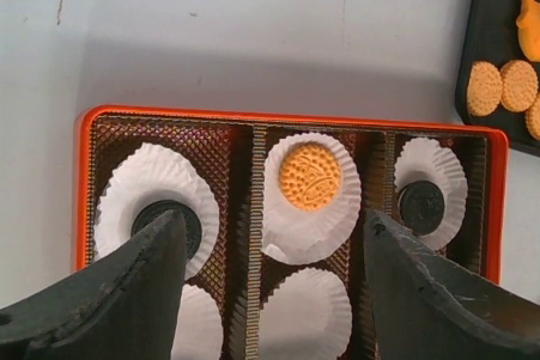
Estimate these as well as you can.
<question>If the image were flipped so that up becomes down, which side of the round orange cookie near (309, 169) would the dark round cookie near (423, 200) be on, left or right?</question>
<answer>Right.</answer>
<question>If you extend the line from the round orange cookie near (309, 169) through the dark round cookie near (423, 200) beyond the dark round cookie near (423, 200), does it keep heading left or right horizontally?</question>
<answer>Right.</answer>
